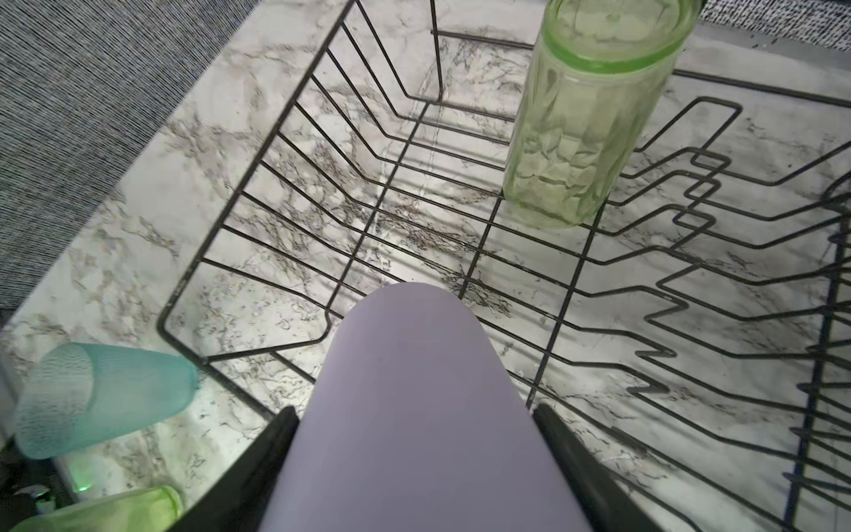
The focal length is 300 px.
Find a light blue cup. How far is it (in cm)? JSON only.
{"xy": [99, 392], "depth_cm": 22.5}
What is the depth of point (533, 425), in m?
0.08
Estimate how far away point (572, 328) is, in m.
0.25
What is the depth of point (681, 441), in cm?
21.2
